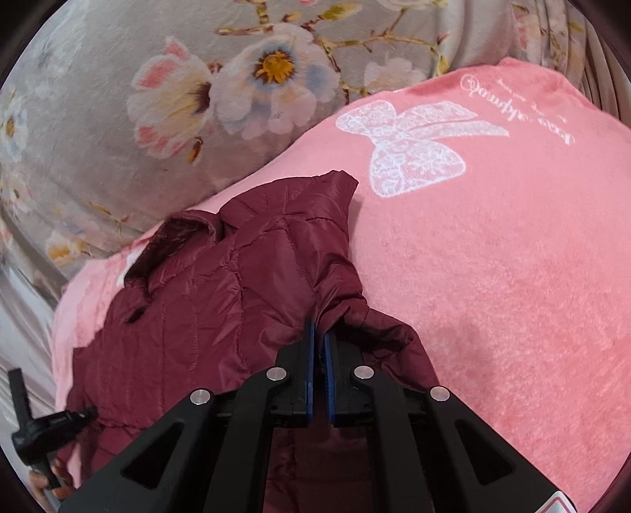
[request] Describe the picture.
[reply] A gripper's black jaws are at a maroon quilted jacket lying on a pink blanket, with a grey floral cloth behind and another black gripper at the lower left.
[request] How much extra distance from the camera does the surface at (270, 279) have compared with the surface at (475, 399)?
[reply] 6.5 centimetres behind.
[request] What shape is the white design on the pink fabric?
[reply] It is shaped like a bow or butterfly.
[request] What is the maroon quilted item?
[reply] It looks like a padded jacket.
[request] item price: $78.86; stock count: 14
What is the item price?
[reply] The item price is $78.86.
